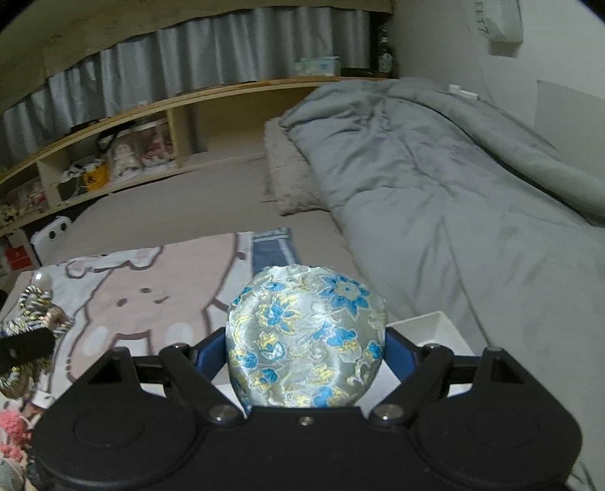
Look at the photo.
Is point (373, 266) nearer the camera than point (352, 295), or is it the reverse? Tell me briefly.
Of point (373, 266) and point (352, 295), nearest the camera position is point (352, 295).
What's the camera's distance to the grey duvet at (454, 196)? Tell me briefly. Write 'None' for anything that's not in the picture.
In this image, the depth of the grey duvet at (454, 196) is roughly 413 mm.
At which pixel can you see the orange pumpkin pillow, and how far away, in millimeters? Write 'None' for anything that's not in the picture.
None
